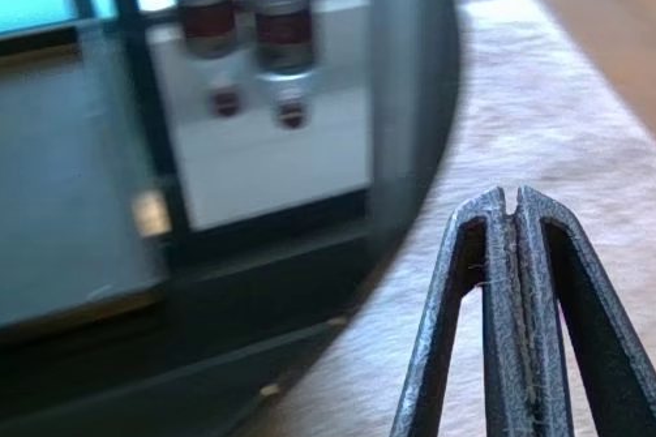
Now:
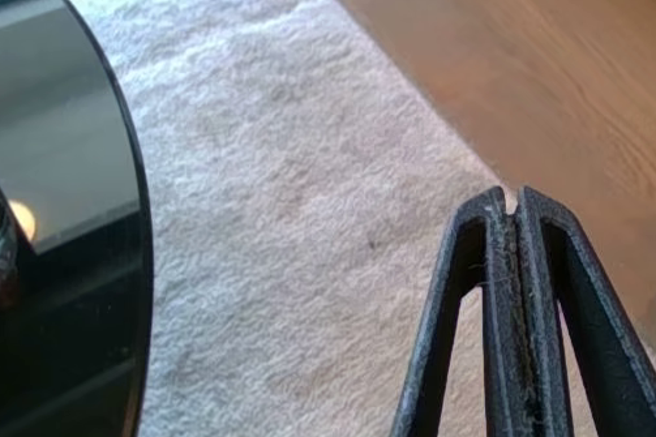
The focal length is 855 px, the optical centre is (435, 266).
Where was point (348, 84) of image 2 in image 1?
[539, 59]
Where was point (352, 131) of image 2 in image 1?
[538, 93]
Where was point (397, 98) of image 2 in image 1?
[577, 75]
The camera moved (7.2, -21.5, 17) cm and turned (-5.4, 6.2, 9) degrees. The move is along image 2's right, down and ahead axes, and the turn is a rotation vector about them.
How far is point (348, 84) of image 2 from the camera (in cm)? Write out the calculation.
Same point in image 1: (539, 59)
Lens distortion: small
Corrected for the turn = (539, 59) rotated by (5.4, -6.2, -9) degrees = (407, -34)
Disparity in y = -34 - 84 = -118 px
Pixels from centre = -34 - 266 = -300 px
Depth = (focal length · move down - pixels from centre · move ahead) / disparity = (855 · (-21.5) - (-300) · 17) / (-118) = (-18382.5 - (-5100)) / (-118) = -13282.5 / (-118) = 112.6 cm
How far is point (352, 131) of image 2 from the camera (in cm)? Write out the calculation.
Same point in image 1: (538, 93)
Lens distortion: small
Corrected for the turn = (538, 93) rotated by (5.4, -6.2, -9) degrees = (411, 2)
Disparity in y = 2 - 131 = -129 px
Pixels from centre = 2 - 266 = -264 px
Depth = (focal length · move down - pixels from centre · move ahead) / disparity = (855 · (-21.5) - (-264) · 17) / (-129) = (-18382.5 - (-4488)) / (-129) = -13894.5 / (-129) = 107.7 cm
